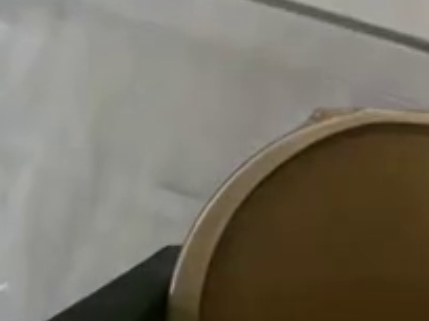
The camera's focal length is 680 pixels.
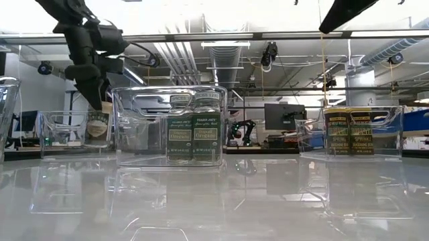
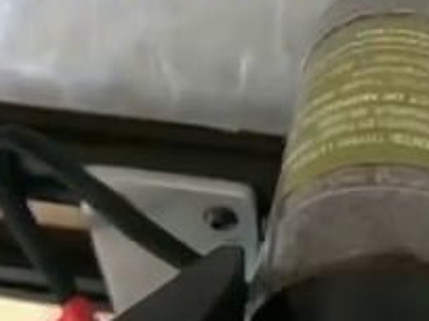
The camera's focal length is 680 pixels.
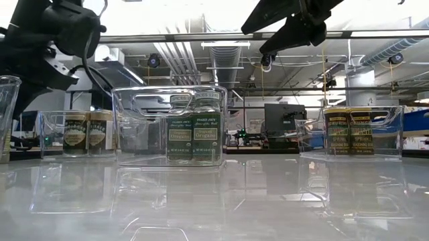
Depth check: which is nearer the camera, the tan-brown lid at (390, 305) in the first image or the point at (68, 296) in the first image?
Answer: Of the two, the tan-brown lid at (390, 305) in the first image and the point at (68, 296) in the first image, the one nearest the camera is the tan-brown lid at (390, 305) in the first image.
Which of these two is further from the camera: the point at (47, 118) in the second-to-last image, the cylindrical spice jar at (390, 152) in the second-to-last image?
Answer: Given the point at (47, 118) in the second-to-last image and the cylindrical spice jar at (390, 152) in the second-to-last image, the farther one from the lens is the point at (47, 118) in the second-to-last image.
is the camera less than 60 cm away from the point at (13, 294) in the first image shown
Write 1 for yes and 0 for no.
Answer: 1
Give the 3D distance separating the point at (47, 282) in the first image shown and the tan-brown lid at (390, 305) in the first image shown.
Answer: The Euclidean distance from the point at (47, 282) in the first image shown to the tan-brown lid at (390, 305) in the first image shown measures 19.1 cm.
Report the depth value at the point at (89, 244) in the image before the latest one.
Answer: The range from the camera to the point at (89, 244) in the image before the latest one is 22.4 cm.
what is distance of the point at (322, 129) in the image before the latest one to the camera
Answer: The z-distance from the camera to the point at (322, 129) in the image before the latest one is 11.8 cm.
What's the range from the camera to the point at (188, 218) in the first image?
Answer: The scene depth at the point at (188, 218) in the first image is 24.0 cm.
